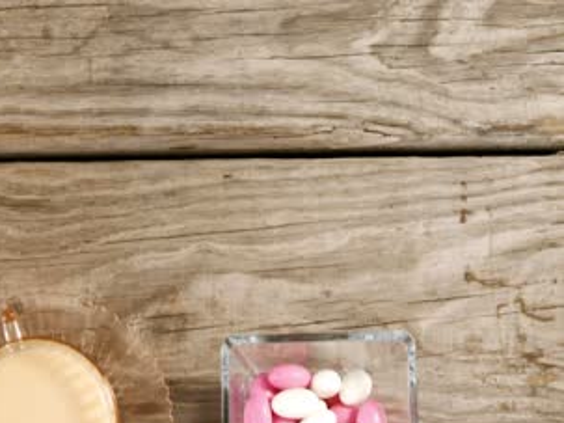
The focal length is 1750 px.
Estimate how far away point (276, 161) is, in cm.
101.8
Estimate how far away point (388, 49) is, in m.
1.02
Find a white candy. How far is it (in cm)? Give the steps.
Location: (296, 403)
Edges: (270, 405), (324, 403)
Size in the image = √((324 − 270)² + (405 − 403)²) = 54 px
Real size ≈ 3.0 cm
Distance from the camera = focal length × real size ÷ size in the image = 1750 × 3.0 ÷ 54 = 97.2 cm
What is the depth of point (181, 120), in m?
1.02
